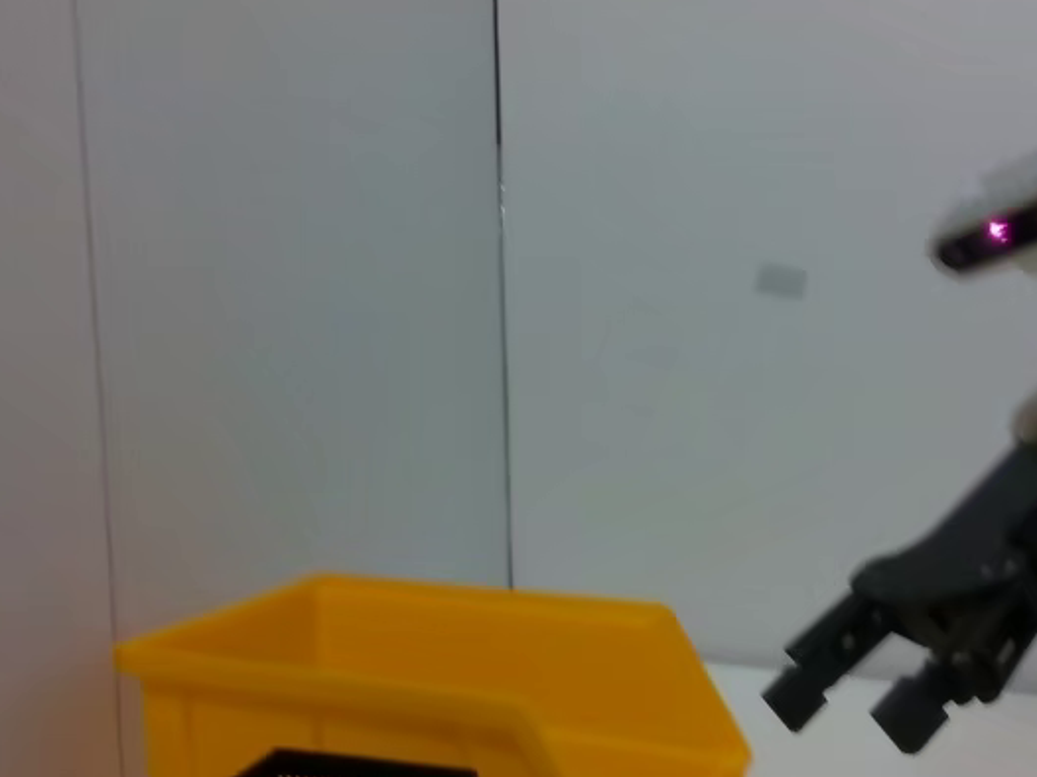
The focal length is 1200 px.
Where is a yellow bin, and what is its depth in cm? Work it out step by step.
Pixel: (580, 705)
Opposite edges: (147, 714), (746, 767)
Size in the image = sqrt((746 - 147)^2 + (767 - 714)^2) = 601 px
Physical size ≈ 24.0 cm
Depth = focal length * physical size / size in the image = 1200 * 24.0 / 601 = 47.9 cm
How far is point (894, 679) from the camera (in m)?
0.786
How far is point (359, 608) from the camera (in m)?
0.574
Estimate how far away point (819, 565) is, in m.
0.802
